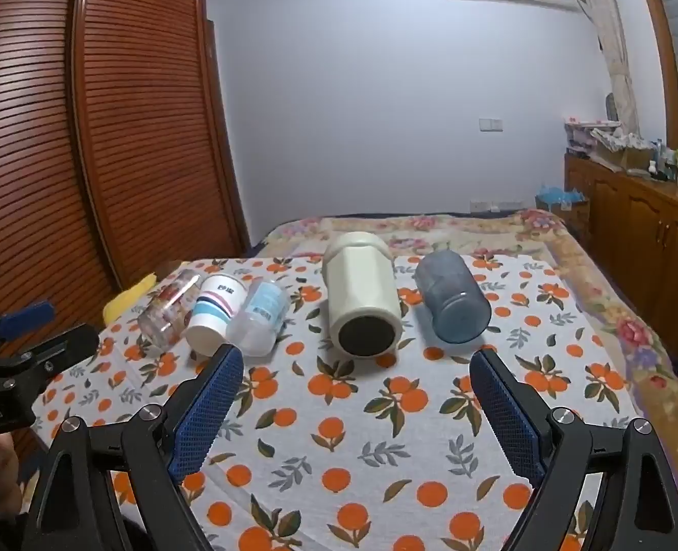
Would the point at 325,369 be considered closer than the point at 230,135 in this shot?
Yes

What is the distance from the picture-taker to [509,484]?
0.529ft

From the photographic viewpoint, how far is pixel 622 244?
1.131m

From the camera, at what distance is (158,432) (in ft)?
0.218

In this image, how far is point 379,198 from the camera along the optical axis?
88.47 inches

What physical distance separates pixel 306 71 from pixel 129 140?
5.123ft

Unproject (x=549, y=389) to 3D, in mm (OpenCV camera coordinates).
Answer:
(189, 106, 226)

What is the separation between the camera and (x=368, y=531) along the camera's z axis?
6.12 inches

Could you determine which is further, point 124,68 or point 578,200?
point 578,200

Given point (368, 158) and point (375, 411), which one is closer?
point (375, 411)

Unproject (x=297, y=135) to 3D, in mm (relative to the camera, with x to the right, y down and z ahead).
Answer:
(-319, -1024, 2147)

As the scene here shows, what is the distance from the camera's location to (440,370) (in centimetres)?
28.1

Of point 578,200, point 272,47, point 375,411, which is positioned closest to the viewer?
point 375,411

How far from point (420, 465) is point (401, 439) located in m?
0.029

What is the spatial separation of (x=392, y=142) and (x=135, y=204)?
1.717 metres

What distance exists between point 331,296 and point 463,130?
2045mm

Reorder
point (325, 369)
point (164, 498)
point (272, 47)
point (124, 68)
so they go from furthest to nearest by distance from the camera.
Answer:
point (272, 47) → point (124, 68) → point (325, 369) → point (164, 498)

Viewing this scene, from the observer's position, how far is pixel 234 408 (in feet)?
0.881

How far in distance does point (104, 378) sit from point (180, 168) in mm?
997

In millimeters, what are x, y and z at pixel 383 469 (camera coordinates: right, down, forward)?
(31, 144, 199)

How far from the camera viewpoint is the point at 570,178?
1.692 meters

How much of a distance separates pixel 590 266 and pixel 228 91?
2570 millimetres

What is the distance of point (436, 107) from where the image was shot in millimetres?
1840
